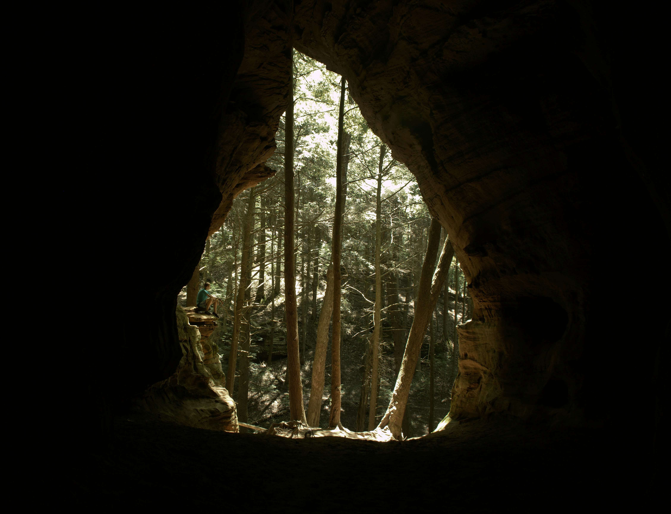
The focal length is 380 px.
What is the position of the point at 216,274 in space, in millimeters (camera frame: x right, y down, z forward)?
(-8356, 1244, 26484)

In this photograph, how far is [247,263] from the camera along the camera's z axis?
14.4 m

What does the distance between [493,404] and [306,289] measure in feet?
57.1

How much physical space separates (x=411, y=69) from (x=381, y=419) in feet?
54.5

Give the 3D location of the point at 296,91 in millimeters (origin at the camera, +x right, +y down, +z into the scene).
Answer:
(-1435, -6125, 13953)

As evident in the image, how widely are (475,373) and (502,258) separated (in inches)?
110

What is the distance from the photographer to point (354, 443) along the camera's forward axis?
22.8 ft

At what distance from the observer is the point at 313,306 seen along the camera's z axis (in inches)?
993

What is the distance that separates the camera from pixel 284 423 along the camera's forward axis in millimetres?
10031

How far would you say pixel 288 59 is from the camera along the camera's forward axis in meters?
7.52

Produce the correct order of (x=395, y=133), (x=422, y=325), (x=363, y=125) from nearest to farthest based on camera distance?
1. (x=395, y=133)
2. (x=422, y=325)
3. (x=363, y=125)

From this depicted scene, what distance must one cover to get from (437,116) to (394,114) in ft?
4.08

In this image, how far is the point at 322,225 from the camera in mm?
19016

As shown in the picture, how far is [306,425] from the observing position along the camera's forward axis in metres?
10.5

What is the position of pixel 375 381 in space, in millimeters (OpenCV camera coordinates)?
(1632, 5097, 15406)

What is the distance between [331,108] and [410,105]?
959cm

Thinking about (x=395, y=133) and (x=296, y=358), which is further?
(x=296, y=358)

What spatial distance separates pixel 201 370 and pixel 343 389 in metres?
14.3

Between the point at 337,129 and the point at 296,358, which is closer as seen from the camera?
the point at 296,358

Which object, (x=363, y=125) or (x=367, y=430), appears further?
(x=367, y=430)

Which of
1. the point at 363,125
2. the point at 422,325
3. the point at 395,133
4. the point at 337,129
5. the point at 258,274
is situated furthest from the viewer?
the point at 258,274

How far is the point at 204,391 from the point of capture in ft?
29.2

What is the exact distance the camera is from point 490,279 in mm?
7332
